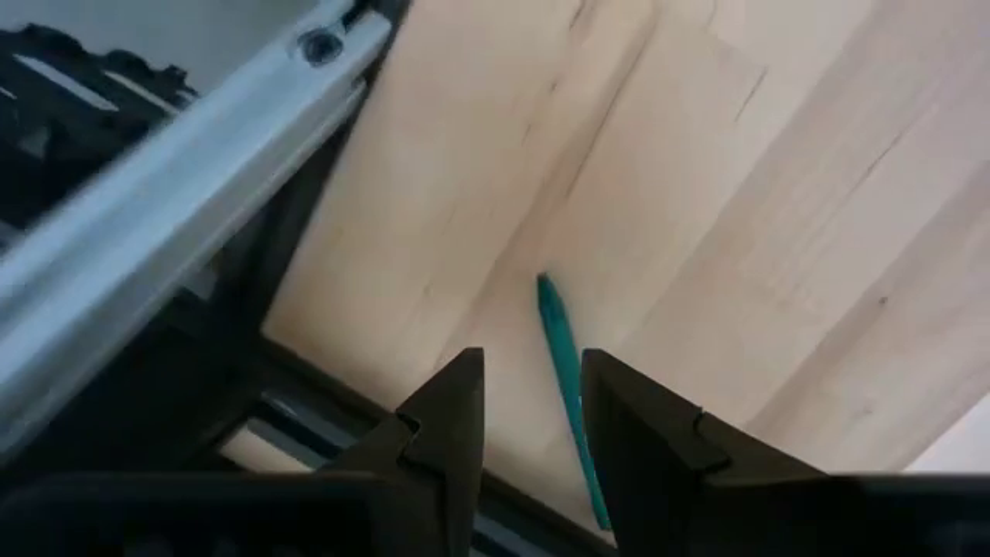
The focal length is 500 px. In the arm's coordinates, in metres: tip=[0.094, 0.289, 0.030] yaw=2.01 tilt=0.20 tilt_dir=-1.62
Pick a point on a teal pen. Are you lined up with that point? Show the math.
Teal pen: pixel (565, 392)
Going straight down, the gripper lands at: (550, 310)
Offset right in the image ≈ 0.006 m
Offset up in the image ≈ -0.026 m
Image right, in the arm's axes = (cos(yaw), sin(yaw)) = (cos(2.01), sin(2.01)) = (-0.425, 0.905)
Image up, in the arm's axes = (-sin(yaw), cos(yaw)) = (-0.905, -0.425)
Move = offset right * image right + offset up * image up = 0.006 * (-0.425, 0.905) + (-0.026) * (-0.905, -0.425) = (0.021, 0.016) m
Goal = tip + move = (0.094, 0.289) + (0.021, 0.016) = (0.115, 0.305) m
Length of the move = sqrt(0.021^2 + 0.016^2) = 0.026 m
Lined up (within 0.02 m)? 0.026 >= 0.02, so no
